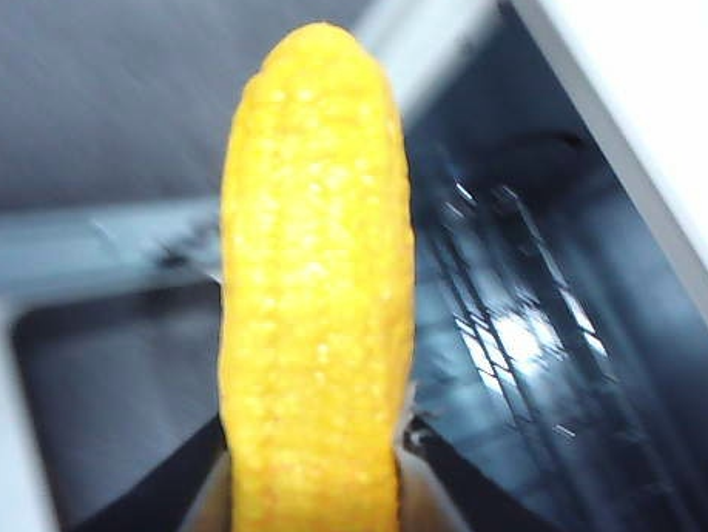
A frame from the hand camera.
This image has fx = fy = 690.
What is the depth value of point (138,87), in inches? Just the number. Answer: 14.2
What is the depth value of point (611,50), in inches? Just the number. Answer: 7.5
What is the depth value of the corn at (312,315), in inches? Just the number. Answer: 4.1
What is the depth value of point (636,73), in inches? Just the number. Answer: 7.5
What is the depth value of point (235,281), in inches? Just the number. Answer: 4.2
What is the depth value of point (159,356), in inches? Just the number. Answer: 11.6
